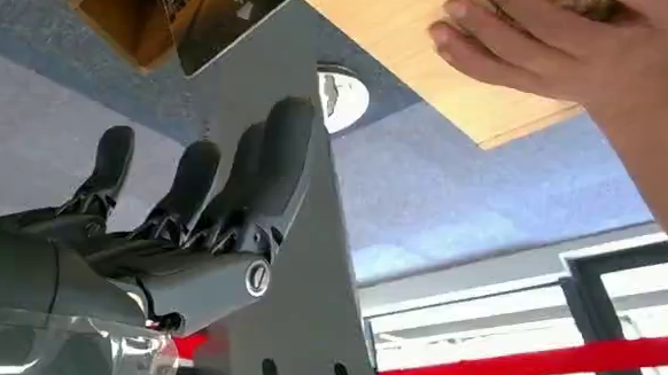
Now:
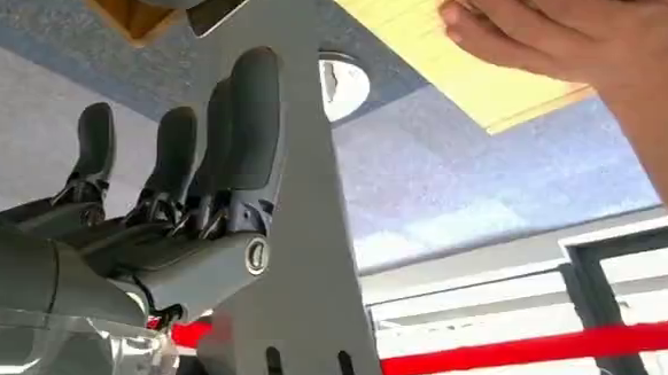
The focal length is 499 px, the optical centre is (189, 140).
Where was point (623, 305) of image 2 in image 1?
[625, 320]
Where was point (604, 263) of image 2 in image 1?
[604, 277]
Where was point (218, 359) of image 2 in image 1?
[214, 371]
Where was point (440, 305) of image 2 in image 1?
[439, 318]
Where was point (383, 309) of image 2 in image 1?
[383, 321]
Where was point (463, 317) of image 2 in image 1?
[463, 330]
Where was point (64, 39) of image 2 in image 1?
[66, 49]
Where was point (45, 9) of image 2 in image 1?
[47, 20]
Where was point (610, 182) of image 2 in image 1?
[609, 196]
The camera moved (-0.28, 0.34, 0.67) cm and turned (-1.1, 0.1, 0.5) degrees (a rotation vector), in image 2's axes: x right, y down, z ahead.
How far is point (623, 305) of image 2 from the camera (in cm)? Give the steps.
In image 1: (625, 320)
Lens distortion: small
Without the rotation = (625, 320) rotated by (1.1, -0.1, -0.5) degrees = (622, 305)
Shift in x = 622 − 623 = -1 px, too small to triangulate
Estimated depth ≈ 251.7 cm
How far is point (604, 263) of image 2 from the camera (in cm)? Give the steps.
In image 1: (604, 277)
Lens distortion: small
Without the rotation = (604, 277) rotated by (1.1, -0.1, -0.5) degrees = (602, 263)
Shift in x = 602 − 604 = -2 px, too small to triangulate
Estimated depth ≈ 260.0 cm
